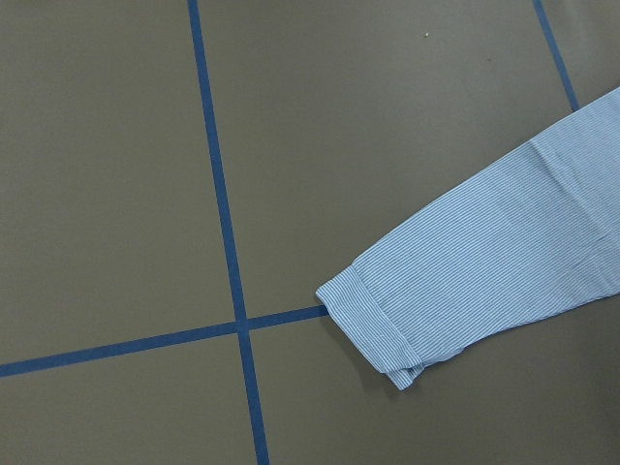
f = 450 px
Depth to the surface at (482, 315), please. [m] The depth is 0.429 m.
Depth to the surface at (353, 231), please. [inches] 17.2 in.
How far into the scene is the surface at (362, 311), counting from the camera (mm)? Depth: 413 mm.
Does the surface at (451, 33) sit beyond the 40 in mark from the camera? nope
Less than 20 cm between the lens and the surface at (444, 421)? nope
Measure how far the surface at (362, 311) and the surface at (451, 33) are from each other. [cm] Best guess: 33.2 cm.
